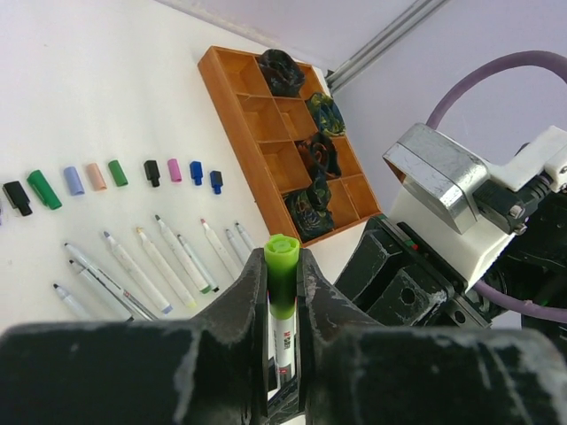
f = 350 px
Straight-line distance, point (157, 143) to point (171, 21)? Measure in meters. About 0.246 m
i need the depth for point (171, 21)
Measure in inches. About 22.1 in
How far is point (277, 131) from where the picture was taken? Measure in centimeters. About 58.9 cm
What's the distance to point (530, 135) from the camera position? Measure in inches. About 23.9 in
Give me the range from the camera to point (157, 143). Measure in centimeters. About 45.9 cm
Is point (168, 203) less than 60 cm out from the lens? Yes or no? Yes
